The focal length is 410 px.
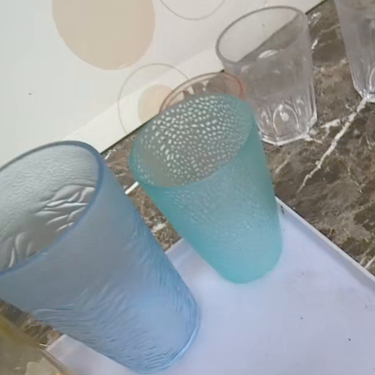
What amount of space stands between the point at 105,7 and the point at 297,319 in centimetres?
38.4

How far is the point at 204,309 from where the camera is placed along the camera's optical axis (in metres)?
0.313

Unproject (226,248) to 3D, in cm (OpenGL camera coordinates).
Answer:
(2.7, -3.8, -27.3)

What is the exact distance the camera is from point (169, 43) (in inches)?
21.57

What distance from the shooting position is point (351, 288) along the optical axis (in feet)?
0.875

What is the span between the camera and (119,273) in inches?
9.02

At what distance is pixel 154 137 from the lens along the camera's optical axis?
0.921 feet

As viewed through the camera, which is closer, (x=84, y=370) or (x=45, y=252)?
(x=45, y=252)

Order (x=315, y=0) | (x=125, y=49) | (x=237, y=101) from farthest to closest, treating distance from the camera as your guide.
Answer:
(x=315, y=0), (x=125, y=49), (x=237, y=101)

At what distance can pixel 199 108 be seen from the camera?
282 mm

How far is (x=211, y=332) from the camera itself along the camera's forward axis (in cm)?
29.7

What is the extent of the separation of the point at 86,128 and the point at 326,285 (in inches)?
14.44

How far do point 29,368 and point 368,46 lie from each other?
1.131 feet

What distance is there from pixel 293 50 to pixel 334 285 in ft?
0.615

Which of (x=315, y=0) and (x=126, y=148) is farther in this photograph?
(x=315, y=0)

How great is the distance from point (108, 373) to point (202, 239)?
0.417 feet

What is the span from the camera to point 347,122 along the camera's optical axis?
1.268 feet

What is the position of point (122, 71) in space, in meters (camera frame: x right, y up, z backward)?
(-0.067, 0.122, -0.541)

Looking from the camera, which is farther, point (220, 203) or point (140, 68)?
point (140, 68)

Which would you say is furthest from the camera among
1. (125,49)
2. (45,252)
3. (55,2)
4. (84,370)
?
(125,49)

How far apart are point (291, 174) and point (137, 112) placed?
25.5 centimetres

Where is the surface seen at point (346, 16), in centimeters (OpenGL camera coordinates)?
(13.9, 13.9, -35.3)

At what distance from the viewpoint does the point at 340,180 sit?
341mm
